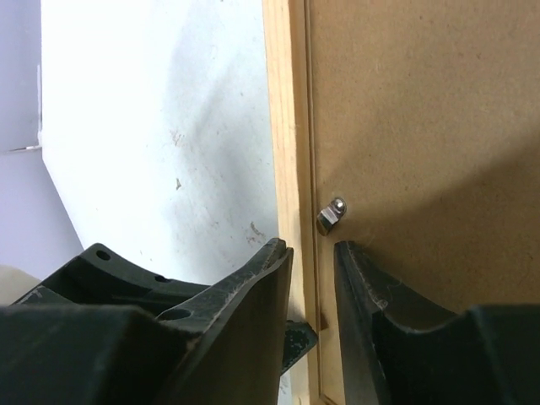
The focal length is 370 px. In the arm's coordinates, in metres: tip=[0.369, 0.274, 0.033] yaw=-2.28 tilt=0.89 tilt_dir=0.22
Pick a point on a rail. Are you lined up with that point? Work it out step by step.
Rail: pixel (285, 126)
Going straight down, the gripper lands at: (331, 237)
Error right in the picture ≈ -0.024 m
Error up in the picture ≈ 0.044 m
Picture right, in the arm's axes = (cos(yaw), sin(yaw)) = (cos(-2.28), sin(-2.28)) = (-0.651, -0.759)
Picture up, in the arm's axes = (-sin(yaw), cos(yaw)) = (0.759, -0.651)
Move = error right × picture right + error up × picture up = -0.024 × (-0.651, -0.759) + 0.044 × (0.759, -0.651) = (0.049, -0.010) m
Target = tip + move = (0.369, 0.274) + (0.049, -0.010) = (0.418, 0.264) m
Distance to move = √(0.049² + (-0.010)²) = 0.050 m
Lined up (within 0.02 m)? 0.050 ≥ 0.02, so no
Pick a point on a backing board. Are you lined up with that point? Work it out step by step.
Backing board: pixel (514, 126)
Going straight down, the gripper lands at: (331, 237)
Error right in the picture ≈ 0.063 m
Error up in the picture ≈ 0.057 m
Picture right, in the arm's axes = (cos(yaw), sin(yaw)) = (cos(-2.28), sin(-2.28)) = (-0.651, -0.759)
Picture up, in the arm's axes = (-sin(yaw), cos(yaw)) = (0.759, -0.651)
Move = error right × picture right + error up × picture up = 0.063 × (-0.651, -0.759) + 0.057 × (0.759, -0.651) = (0.002, -0.085) m
Target = tip + move = (0.369, 0.274) + (0.002, -0.085) = (0.371, 0.189) m
Distance to move = √(0.002² + (-0.085)²) = 0.085 m
Lined up (within 0.02 m)? 0.085 ≥ 0.02, so no
